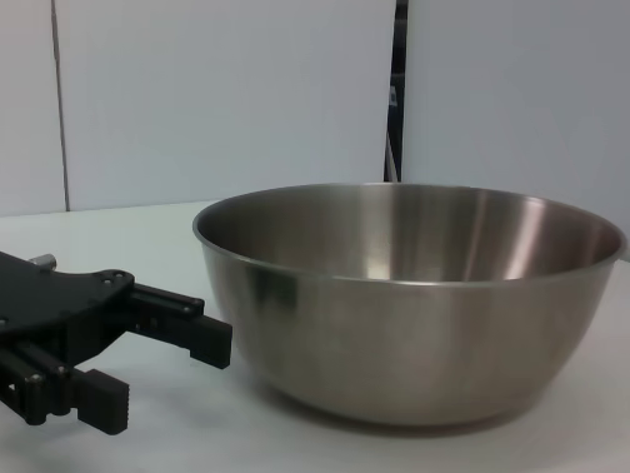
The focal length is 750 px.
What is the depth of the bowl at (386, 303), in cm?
40.6
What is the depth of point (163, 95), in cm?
87.6
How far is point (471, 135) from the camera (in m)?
0.84
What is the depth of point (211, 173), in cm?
92.2
